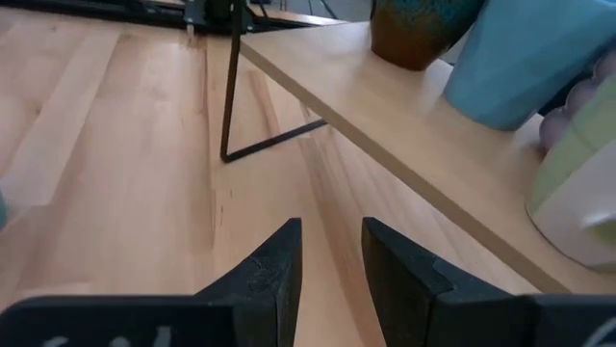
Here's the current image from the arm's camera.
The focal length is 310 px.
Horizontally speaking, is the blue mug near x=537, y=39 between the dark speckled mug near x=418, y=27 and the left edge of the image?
no
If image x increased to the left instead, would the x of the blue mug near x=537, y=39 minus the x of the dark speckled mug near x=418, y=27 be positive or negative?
negative
